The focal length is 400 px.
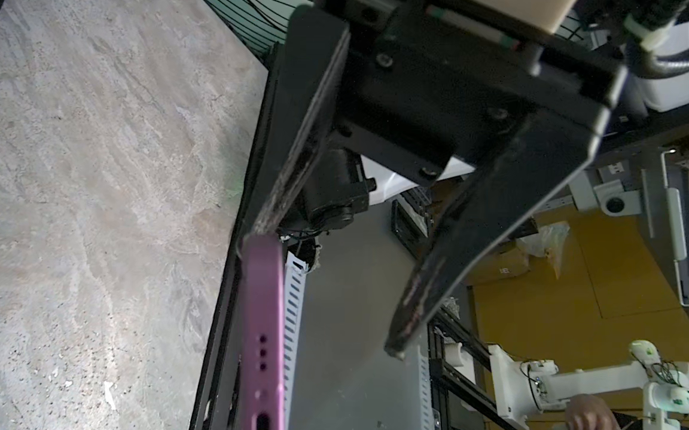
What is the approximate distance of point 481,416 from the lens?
1.036 meters

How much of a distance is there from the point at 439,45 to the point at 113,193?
317 millimetres

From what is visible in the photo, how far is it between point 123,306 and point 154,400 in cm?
8.2

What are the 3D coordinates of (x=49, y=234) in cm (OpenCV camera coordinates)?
(-23.7, 1.4, 28.4)

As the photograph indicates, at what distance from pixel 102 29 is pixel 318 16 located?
35.9cm

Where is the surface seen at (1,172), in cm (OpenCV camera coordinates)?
(-26.5, -3.2, 26.6)

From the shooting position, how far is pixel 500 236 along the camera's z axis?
13.5cm

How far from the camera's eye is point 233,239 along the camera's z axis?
461mm

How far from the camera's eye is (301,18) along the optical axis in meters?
0.151

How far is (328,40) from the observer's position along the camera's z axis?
14.9cm

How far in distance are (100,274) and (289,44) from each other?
271mm

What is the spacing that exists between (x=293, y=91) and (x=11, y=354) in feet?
0.888

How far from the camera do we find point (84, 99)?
34.7 centimetres

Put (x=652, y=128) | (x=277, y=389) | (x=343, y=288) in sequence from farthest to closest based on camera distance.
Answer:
(x=343, y=288) → (x=652, y=128) → (x=277, y=389)

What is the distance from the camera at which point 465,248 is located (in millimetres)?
134

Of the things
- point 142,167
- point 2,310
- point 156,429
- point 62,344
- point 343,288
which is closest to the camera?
point 2,310

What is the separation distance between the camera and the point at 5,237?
0.839 ft

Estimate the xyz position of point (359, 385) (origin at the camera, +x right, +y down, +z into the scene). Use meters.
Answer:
(0.017, 0.230, 0.586)

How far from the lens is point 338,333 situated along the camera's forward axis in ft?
1.899

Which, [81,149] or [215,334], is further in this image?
[215,334]

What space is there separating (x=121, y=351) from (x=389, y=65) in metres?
0.301

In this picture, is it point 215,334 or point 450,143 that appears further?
point 215,334

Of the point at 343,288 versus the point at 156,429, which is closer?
the point at 156,429
